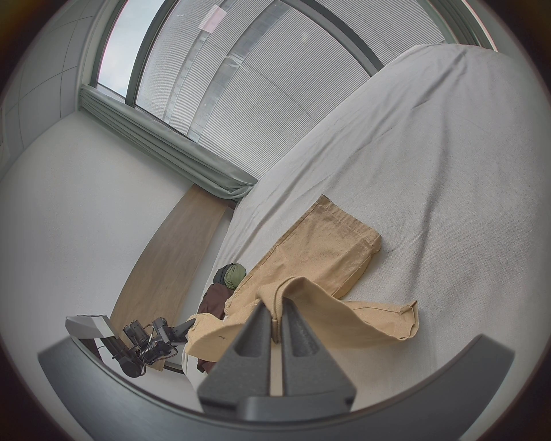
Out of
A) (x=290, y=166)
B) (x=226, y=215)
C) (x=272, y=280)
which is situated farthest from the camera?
(x=226, y=215)

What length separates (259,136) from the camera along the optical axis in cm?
112.5

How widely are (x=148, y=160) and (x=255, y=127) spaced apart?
1.088 m

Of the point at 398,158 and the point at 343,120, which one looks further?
the point at 343,120

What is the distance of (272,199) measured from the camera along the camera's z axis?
2.399ft

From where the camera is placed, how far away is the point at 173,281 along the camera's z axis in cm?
81.6

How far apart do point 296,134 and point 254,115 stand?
1.186ft

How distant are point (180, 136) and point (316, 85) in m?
1.148

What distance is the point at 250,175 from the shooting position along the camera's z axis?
1.346m

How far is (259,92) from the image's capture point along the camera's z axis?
87.6 cm

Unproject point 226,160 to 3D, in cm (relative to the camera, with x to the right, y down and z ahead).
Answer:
(-46.5, -57.7, 131.7)

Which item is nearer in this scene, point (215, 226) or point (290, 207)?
point (290, 207)

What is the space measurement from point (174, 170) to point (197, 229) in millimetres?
659

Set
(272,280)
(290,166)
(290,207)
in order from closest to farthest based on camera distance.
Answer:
(272,280) < (290,207) < (290,166)

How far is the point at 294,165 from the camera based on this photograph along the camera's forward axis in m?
0.758

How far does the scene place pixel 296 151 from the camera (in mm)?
883

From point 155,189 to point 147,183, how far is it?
0.342 feet

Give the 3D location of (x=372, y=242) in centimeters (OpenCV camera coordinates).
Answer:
(14.7, 3.2, 19.9)

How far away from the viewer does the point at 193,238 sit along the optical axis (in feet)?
3.451

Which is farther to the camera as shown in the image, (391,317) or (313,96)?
(313,96)

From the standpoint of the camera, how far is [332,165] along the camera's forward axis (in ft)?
1.487

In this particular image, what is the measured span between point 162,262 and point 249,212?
0.685m

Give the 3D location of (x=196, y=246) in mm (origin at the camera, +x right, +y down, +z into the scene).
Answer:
(-598, 191, 1037)
